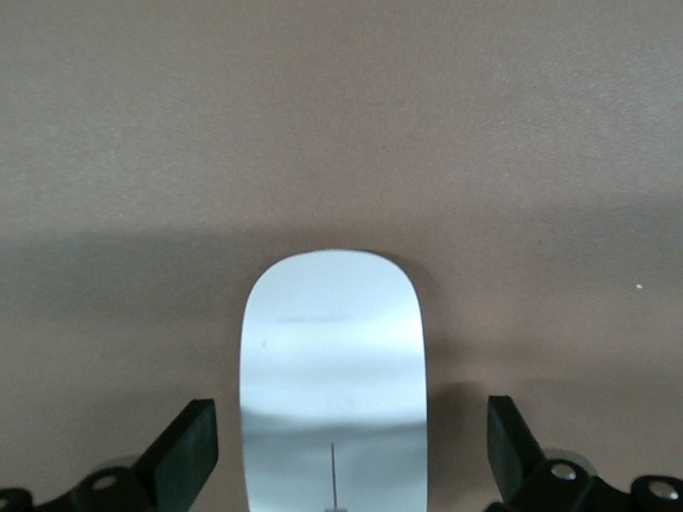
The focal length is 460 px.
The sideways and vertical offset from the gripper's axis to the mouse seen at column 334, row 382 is 0 centimetres to the left and 2 centimetres up.
